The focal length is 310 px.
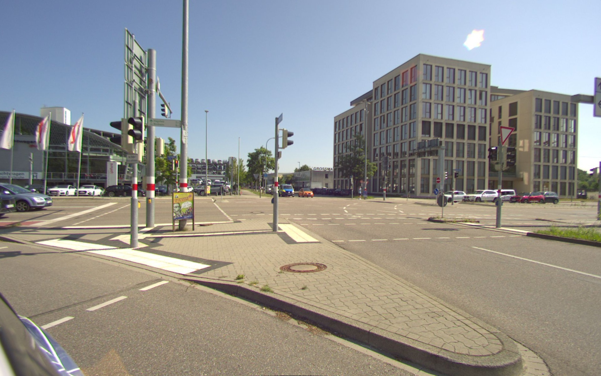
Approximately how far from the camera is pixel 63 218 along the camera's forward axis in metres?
14.6

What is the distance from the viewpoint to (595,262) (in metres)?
6.09

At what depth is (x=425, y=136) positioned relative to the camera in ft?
197

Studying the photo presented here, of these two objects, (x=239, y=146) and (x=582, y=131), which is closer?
(x=239, y=146)

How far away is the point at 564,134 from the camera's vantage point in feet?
229

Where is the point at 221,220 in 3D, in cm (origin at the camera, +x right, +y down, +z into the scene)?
(-334, 146, 1410)

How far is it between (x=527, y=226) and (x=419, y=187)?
155 ft

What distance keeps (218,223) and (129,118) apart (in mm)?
4949

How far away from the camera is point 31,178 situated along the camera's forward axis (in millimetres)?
42901

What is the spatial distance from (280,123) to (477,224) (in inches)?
392

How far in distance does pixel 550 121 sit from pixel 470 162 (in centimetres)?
2367

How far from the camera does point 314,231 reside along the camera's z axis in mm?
10560

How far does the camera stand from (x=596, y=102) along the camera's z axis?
14074mm

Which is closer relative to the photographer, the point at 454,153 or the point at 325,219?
the point at 325,219

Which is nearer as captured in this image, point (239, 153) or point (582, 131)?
point (239, 153)

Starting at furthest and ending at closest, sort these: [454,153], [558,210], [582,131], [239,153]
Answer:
[582,131] → [454,153] → [239,153] → [558,210]

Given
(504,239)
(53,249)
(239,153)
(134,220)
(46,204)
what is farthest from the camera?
(239,153)

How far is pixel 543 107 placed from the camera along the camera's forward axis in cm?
6803

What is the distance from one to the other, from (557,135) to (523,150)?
9063 mm

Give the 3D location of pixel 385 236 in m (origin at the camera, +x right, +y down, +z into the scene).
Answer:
(2.77, 1.48, 9.60)

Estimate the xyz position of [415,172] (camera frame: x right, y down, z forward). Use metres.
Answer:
(22.74, -2.66, 59.48)

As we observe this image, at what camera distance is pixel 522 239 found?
9214mm

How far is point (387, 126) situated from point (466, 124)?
15.5 m
